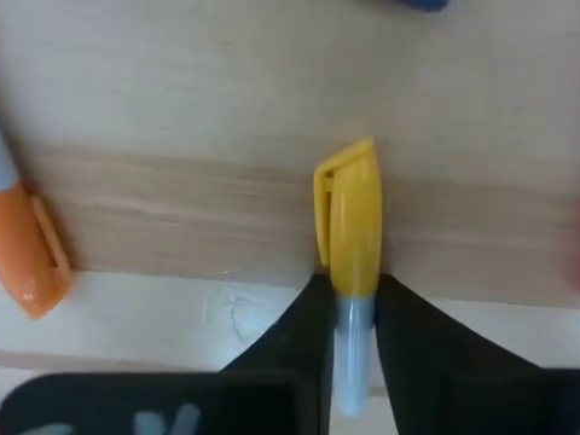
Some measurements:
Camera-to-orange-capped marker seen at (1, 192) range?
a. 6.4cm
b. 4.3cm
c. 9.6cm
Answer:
c. 9.6cm
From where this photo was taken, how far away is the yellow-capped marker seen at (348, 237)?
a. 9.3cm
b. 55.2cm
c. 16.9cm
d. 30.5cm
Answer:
a. 9.3cm
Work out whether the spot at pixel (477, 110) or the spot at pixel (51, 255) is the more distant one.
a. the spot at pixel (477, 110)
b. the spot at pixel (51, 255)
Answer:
b. the spot at pixel (51, 255)
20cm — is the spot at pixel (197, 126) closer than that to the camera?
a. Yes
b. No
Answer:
a. Yes
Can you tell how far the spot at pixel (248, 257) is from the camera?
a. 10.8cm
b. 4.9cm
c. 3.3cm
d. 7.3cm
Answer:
a. 10.8cm
